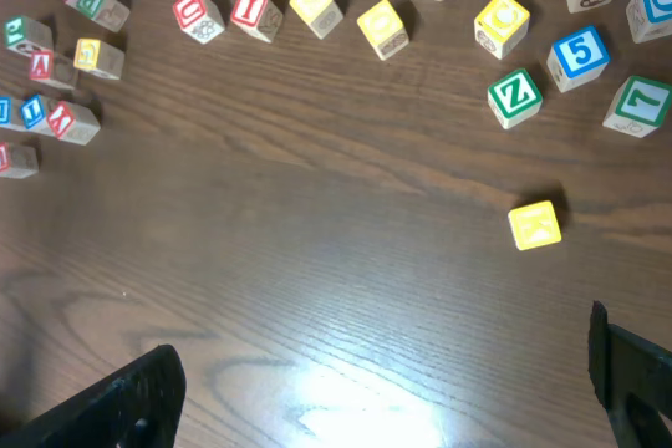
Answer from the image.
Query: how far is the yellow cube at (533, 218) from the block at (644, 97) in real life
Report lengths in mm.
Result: 110
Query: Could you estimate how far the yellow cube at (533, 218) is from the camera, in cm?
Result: 29
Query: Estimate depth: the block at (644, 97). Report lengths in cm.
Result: 27
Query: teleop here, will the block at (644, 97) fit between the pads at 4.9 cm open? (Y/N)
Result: Y
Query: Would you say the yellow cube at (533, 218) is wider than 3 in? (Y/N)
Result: N
